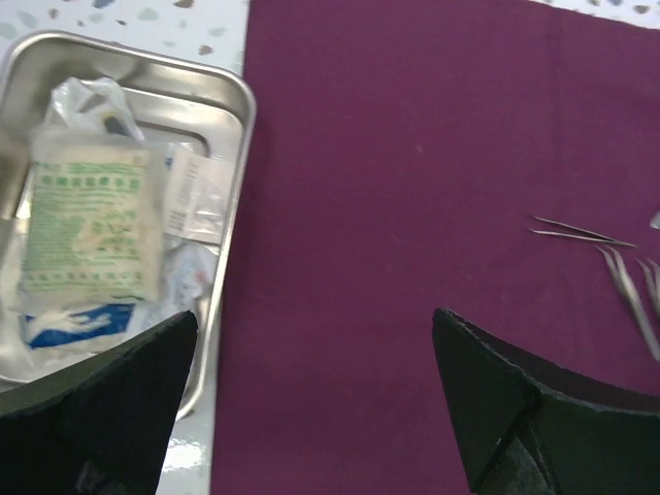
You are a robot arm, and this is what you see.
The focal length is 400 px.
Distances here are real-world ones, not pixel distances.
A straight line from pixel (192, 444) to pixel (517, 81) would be 414 mm long.
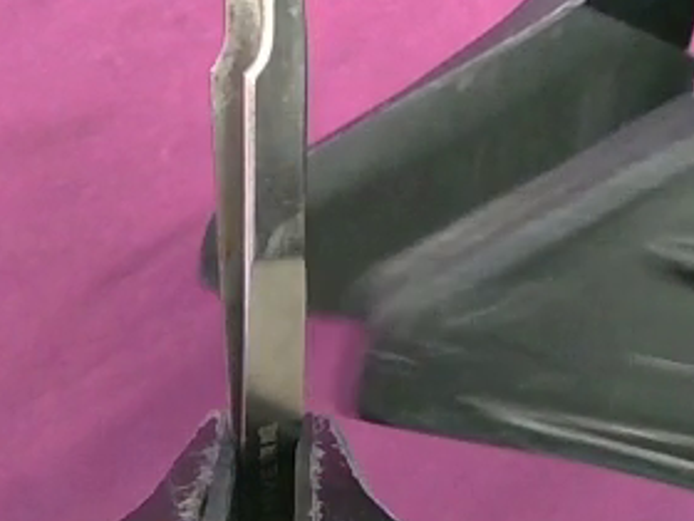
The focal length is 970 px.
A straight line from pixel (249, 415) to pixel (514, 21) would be 78 mm long.
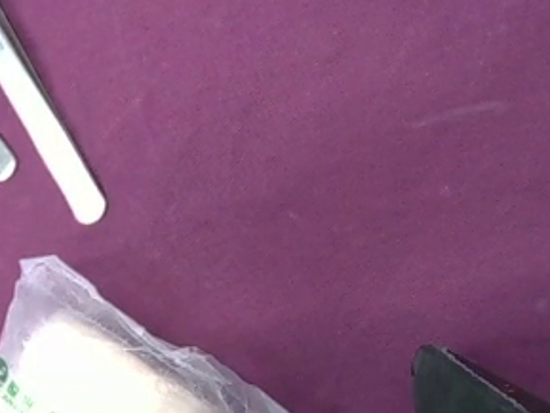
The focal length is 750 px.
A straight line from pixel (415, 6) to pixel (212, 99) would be 53 mm long.
